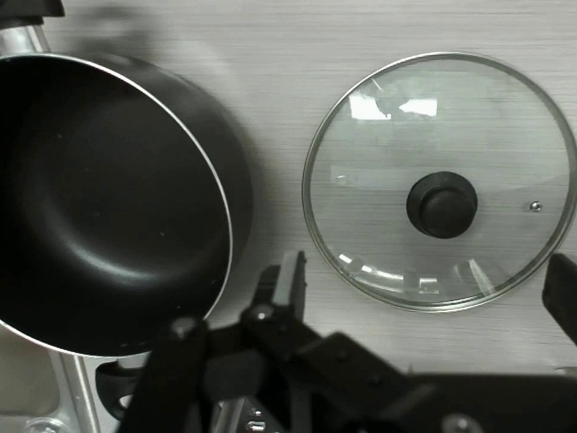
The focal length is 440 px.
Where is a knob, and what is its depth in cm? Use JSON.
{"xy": [442, 206], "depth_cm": 35.5}
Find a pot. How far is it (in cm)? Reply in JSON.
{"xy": [106, 180], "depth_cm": 43.5}
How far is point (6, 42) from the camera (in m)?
0.30
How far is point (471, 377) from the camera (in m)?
0.10
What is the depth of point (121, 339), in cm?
38.2
